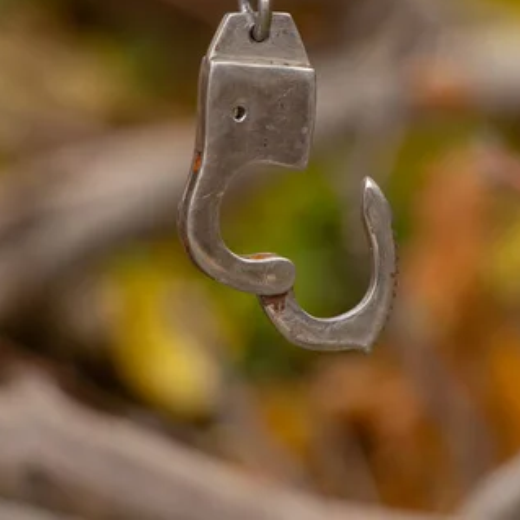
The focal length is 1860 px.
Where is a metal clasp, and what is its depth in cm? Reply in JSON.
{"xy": [271, 134], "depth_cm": 33.5}
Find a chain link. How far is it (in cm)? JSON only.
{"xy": [260, 0], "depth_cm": 33.2}
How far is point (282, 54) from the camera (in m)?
0.335
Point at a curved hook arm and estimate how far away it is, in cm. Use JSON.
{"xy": [365, 310], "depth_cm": 35.0}
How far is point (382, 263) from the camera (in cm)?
35.1
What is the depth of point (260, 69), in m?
0.332
